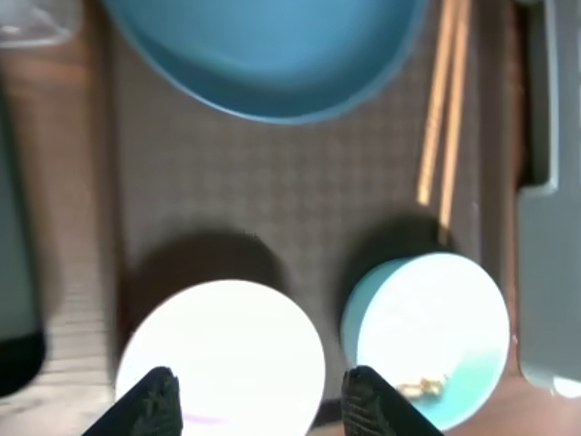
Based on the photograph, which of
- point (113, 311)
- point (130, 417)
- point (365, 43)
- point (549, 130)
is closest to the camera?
point (130, 417)

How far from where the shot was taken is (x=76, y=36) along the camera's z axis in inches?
10.81

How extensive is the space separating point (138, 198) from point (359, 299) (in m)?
0.162

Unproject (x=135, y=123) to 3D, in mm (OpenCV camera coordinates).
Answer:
(-95, -58, 288)

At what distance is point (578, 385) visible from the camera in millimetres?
381

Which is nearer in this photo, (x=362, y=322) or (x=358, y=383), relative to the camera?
(x=358, y=383)

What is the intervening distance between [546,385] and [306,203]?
260 mm

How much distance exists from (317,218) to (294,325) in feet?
0.272

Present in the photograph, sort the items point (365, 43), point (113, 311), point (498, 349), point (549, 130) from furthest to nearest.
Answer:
point (549, 130)
point (498, 349)
point (365, 43)
point (113, 311)

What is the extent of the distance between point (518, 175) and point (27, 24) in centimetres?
37.1

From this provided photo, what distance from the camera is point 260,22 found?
0.313 meters

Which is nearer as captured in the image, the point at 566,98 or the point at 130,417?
the point at 130,417

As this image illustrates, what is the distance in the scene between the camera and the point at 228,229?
31.4cm

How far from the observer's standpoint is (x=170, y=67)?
26.5 centimetres

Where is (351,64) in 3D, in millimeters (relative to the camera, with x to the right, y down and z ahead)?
(39, -100, 317)

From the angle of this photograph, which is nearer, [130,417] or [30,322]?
[130,417]

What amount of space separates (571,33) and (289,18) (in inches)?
8.05

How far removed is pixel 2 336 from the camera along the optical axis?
266 mm

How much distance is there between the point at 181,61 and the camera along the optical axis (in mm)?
286

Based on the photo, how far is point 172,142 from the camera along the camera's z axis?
29.7 centimetres

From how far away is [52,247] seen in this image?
0.276m

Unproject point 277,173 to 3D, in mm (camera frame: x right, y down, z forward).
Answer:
(-10, -30, 325)

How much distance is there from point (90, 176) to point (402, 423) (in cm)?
25.8
